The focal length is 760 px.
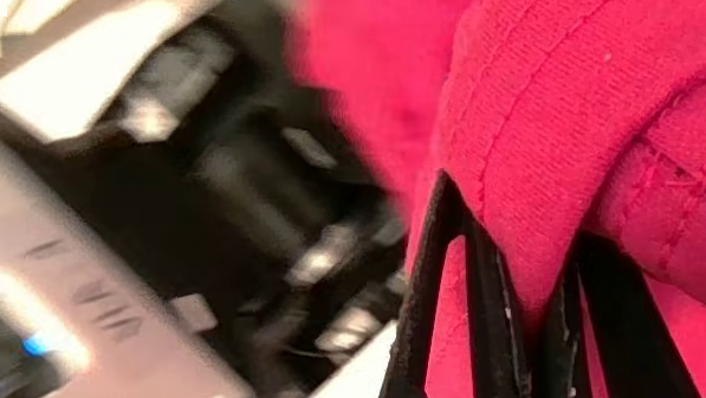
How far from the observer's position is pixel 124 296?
0.393m

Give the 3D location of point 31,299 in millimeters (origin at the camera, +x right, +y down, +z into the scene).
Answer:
(-143, 45, 361)

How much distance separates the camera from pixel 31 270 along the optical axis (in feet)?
1.212

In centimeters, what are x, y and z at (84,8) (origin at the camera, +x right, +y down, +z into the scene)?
(-24.7, -17.6, 74.5)

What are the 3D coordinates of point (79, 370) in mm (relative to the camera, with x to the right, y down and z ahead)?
(-119, 76, 353)

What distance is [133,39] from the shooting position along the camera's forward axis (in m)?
0.733

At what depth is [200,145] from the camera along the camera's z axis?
0.794 m

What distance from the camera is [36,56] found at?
0.783m

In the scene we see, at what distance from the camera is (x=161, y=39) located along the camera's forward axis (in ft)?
2.423

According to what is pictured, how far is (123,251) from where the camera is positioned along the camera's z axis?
0.414m

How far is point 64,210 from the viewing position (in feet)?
1.337

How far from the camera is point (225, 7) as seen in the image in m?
0.689
